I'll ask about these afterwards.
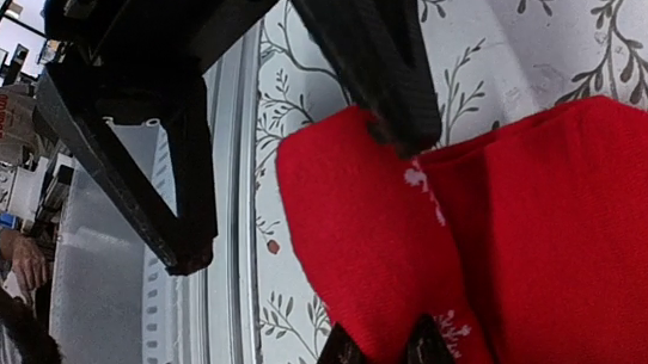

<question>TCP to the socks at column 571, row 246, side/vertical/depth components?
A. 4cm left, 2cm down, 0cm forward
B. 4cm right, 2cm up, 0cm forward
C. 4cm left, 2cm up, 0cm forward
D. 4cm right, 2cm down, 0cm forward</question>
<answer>B</answer>
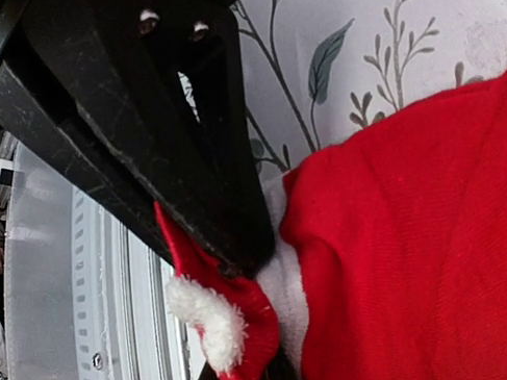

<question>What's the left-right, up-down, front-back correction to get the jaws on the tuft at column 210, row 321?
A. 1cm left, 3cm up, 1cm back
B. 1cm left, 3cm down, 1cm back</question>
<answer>A</answer>
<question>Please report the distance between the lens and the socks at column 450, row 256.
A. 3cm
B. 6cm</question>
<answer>B</answer>
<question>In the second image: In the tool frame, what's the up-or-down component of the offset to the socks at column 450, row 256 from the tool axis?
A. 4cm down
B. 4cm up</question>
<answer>B</answer>
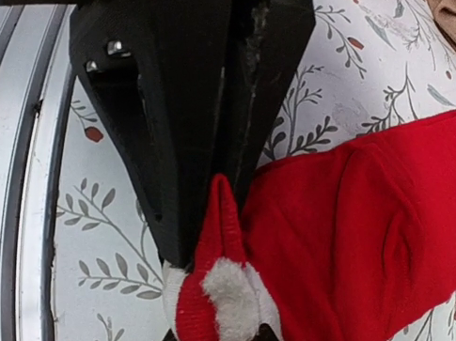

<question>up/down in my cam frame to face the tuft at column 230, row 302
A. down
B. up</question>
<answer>B</answer>
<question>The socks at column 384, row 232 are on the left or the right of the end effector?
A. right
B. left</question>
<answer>A</answer>
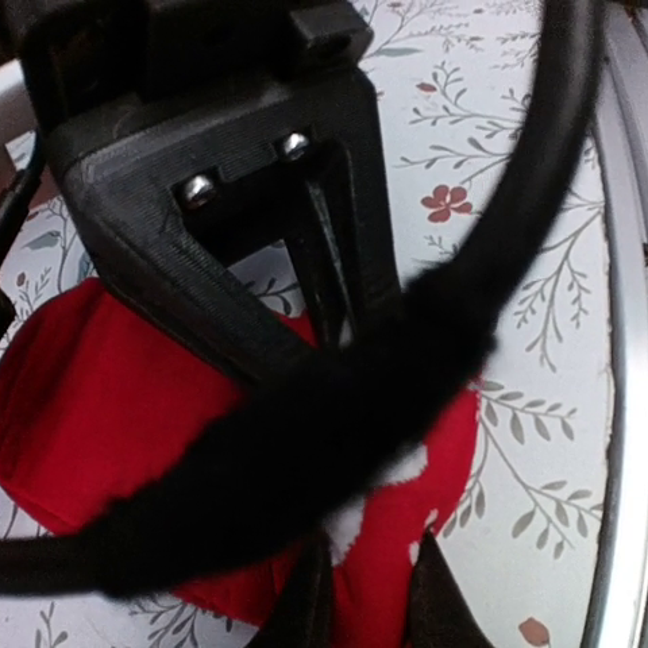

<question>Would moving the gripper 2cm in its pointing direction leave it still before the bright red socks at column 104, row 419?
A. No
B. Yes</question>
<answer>B</answer>
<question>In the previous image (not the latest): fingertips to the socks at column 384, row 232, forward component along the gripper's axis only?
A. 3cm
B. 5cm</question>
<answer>A</answer>
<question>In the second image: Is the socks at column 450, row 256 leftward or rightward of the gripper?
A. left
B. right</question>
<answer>B</answer>
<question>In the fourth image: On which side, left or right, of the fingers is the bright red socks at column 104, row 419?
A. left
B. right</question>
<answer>A</answer>
